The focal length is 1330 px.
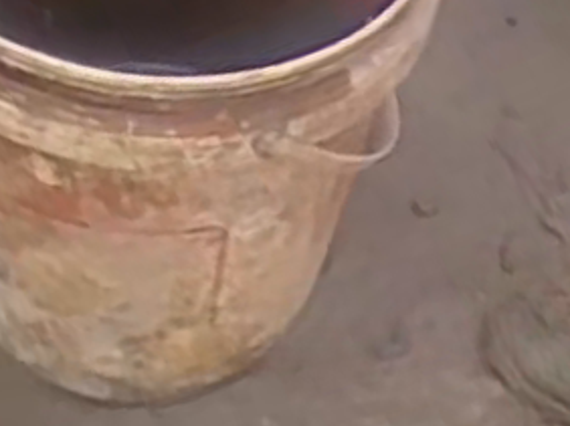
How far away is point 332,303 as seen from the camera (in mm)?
954

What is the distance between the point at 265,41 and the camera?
2.954 feet

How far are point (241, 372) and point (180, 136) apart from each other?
321 millimetres

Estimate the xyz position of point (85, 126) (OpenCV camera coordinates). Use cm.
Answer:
(-9.5, -4.1, 63.0)

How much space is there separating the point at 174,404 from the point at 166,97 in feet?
1.122

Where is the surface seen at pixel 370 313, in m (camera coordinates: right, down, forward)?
(0.062, 0.072, 0.959)

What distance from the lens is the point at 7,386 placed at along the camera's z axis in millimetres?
906

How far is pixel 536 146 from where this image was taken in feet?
3.507

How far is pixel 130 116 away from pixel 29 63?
2.08 inches

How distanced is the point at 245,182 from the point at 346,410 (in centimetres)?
27.3

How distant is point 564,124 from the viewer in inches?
42.82

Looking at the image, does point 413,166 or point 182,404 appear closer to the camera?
point 182,404

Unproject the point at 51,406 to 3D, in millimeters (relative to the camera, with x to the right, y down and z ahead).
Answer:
(-156, 130, 897)

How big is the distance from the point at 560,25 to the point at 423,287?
314mm

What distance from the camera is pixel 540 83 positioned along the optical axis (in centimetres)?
111.1

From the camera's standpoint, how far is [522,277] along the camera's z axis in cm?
99.8

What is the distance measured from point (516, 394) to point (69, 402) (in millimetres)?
309

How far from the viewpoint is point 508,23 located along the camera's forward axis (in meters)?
1.142

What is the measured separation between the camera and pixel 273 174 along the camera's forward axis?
69.9 centimetres
